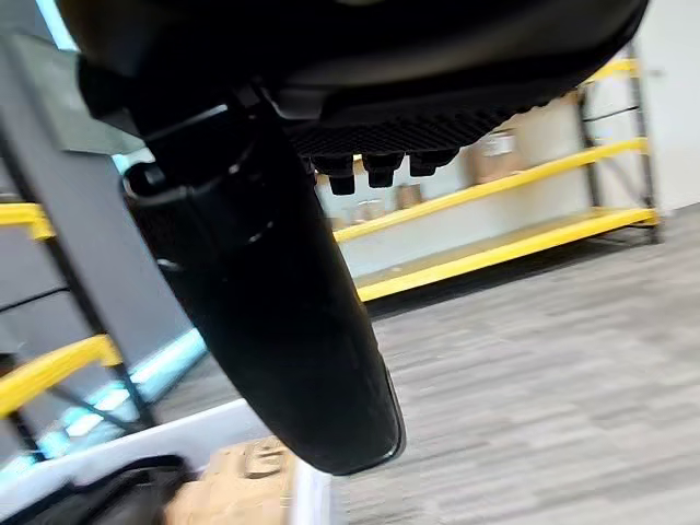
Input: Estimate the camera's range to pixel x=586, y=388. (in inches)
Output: about 37.3 in
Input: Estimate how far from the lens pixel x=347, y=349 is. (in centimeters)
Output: about 6.4 cm
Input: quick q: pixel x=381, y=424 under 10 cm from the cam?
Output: yep
